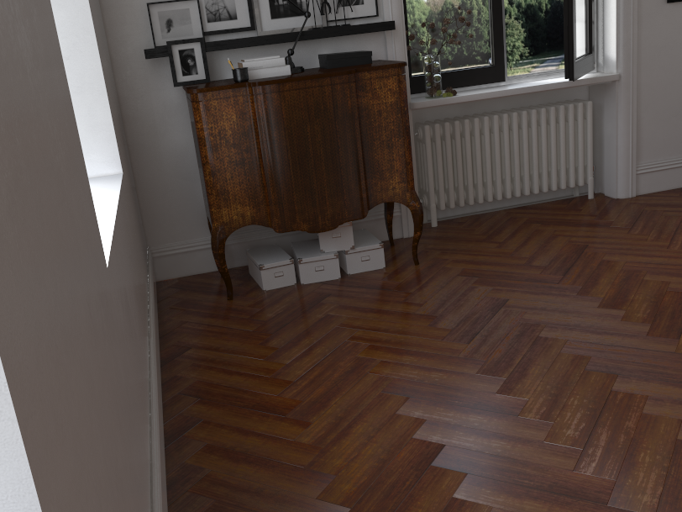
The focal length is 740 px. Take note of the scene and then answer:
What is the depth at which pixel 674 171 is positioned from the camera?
5.55 meters

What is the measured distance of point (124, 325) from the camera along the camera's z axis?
227 centimetres

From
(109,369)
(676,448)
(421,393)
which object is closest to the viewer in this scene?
(109,369)

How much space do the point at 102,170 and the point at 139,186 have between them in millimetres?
1058

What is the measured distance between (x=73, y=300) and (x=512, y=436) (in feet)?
5.80

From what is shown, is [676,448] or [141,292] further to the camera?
[141,292]

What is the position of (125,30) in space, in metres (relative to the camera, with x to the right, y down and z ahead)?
(-1.26, -1.32, 4.36)

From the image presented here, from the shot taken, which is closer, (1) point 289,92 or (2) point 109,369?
(2) point 109,369

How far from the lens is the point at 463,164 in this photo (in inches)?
210

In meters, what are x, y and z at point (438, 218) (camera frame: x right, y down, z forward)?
(0.73, -0.28, 5.57)

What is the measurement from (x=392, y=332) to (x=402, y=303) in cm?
38

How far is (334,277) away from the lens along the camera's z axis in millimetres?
4455

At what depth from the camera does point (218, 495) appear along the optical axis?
2.49 m

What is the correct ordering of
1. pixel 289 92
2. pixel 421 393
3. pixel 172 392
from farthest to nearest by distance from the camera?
pixel 289 92, pixel 172 392, pixel 421 393

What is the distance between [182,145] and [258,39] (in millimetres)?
806

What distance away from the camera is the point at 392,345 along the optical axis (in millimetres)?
3479

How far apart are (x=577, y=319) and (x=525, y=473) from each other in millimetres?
1292

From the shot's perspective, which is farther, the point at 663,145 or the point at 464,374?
the point at 663,145

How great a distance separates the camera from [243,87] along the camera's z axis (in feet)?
13.1

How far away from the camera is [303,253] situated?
449 centimetres

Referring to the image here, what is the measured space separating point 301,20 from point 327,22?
0.17 m

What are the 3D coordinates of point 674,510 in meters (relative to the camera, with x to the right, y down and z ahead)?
(0.97, 0.74, 2.17)

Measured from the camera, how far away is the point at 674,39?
5.26 metres
